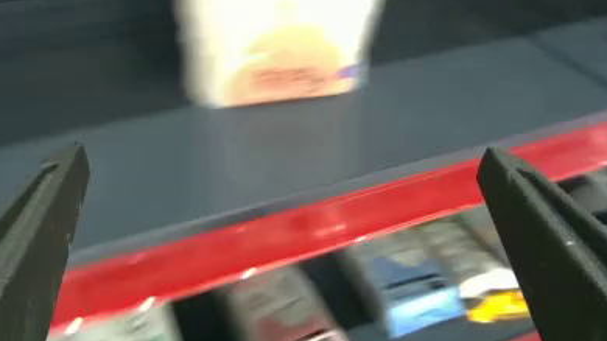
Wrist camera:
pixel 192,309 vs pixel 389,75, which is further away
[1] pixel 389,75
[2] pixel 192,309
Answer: 2
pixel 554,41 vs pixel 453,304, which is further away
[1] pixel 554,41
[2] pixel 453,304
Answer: 2
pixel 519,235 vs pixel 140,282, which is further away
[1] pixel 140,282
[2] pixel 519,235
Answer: 1
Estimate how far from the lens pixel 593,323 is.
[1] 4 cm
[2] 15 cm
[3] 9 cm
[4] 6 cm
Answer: 3
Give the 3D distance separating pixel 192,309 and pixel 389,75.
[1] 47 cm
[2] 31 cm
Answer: 1
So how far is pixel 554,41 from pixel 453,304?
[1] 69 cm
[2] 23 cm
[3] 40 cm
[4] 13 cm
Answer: 3
